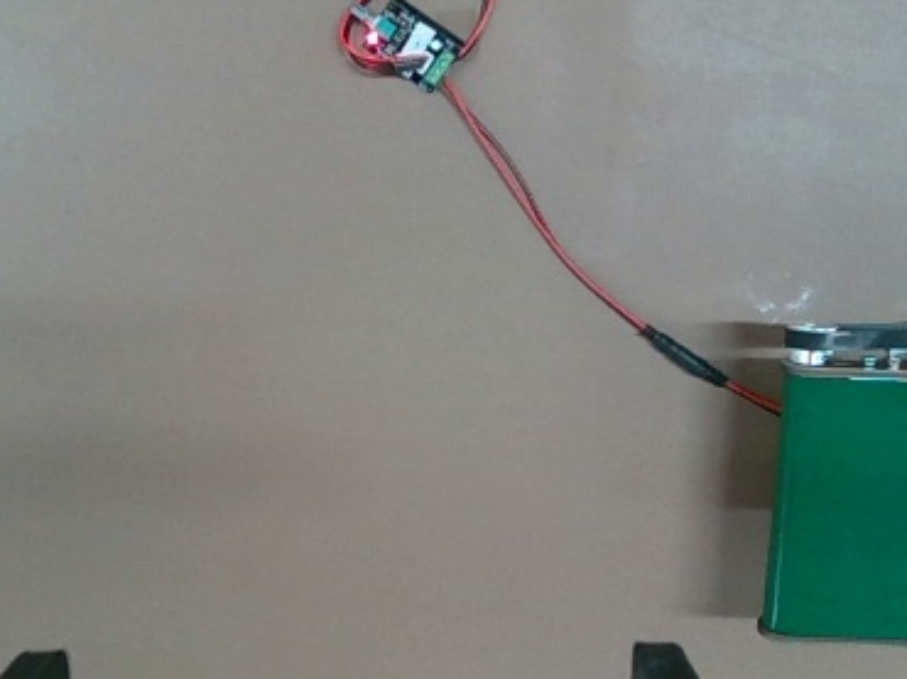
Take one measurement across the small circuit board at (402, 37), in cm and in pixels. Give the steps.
Real span ~ 5.0 cm
Opposite edges: (373, 18), (447, 67)
Span in pixels = sqrt((447 - 373)**2 + (67 - 18)**2) = 89 px
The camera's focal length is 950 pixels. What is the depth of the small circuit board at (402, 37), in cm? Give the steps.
Depth = focal length * real span / span in pixels = 950 * 5.0 / 89 = 53.4 cm
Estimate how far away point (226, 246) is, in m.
0.567
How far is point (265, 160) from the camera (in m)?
0.561
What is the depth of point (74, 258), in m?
0.567
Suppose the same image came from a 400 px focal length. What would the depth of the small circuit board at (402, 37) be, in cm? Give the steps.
Depth = focal length * real span / span in pixels = 400 * 5.0 / 89 = 22.5 cm
